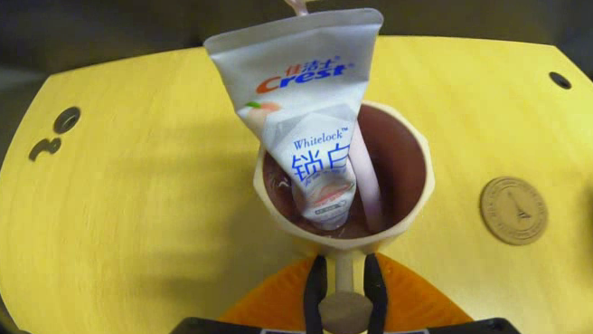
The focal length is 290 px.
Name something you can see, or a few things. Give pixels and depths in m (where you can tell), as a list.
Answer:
- white toothpaste tube (300, 99): 0.091 m
- round brown coaster (513, 210): 0.240 m
- beige cup (395, 207)
- yellow desktop (133, 221): 0.254 m

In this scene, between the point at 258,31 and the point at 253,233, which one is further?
the point at 253,233

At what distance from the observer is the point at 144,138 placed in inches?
12.19

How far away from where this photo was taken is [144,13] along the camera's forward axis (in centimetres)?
29.1

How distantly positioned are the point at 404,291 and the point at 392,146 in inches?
3.31

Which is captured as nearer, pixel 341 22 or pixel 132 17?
pixel 341 22

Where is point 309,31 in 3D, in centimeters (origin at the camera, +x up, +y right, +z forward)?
(4.3, 0.2, 7.3)

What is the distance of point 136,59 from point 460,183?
0.503m

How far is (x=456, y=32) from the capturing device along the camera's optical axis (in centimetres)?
37.0

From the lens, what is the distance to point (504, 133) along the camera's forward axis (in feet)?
0.974

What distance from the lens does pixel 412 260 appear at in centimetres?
22.9

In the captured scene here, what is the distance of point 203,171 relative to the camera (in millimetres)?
285

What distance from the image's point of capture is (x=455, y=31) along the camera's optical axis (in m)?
0.367

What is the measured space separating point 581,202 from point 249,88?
0.404 m

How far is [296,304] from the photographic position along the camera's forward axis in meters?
0.098

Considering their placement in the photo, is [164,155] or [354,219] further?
[164,155]

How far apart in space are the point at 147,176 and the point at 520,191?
404 mm

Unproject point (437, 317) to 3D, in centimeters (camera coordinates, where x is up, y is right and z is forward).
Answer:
(-6.0, 4.3, 7.8)
